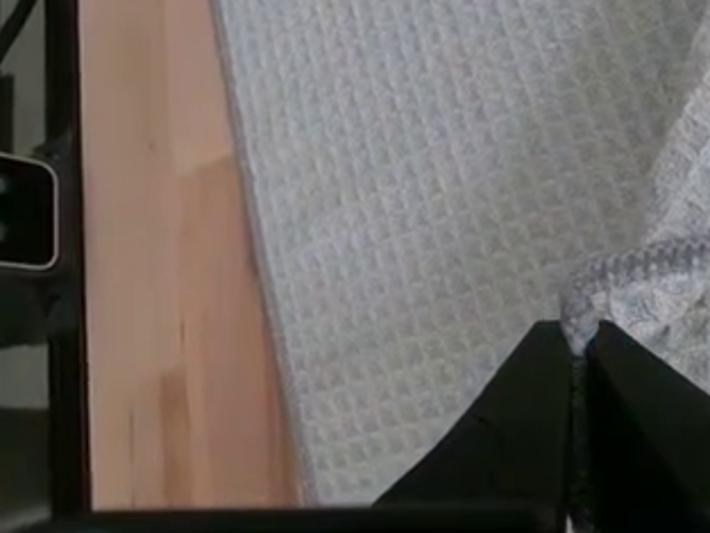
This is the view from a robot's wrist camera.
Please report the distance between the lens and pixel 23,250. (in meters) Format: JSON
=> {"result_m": 0.289}
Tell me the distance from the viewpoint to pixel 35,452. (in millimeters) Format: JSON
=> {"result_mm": 307}
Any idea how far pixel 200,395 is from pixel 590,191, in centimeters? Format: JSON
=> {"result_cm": 14.7}
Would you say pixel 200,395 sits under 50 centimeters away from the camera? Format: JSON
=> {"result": true}
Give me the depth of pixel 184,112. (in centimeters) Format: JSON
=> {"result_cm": 28.4}
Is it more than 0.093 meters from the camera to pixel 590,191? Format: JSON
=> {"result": true}
